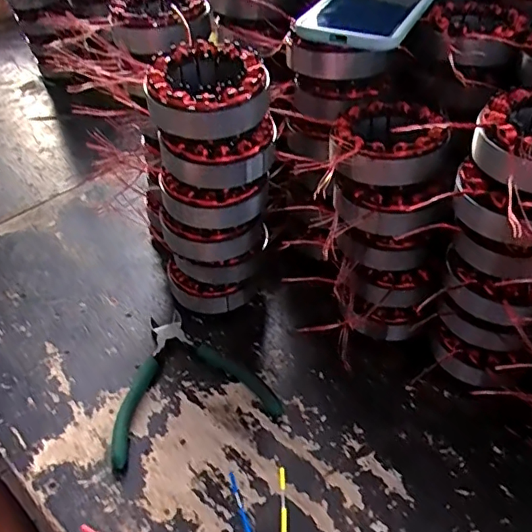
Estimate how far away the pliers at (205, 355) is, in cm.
45.4
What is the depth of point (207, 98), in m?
0.36
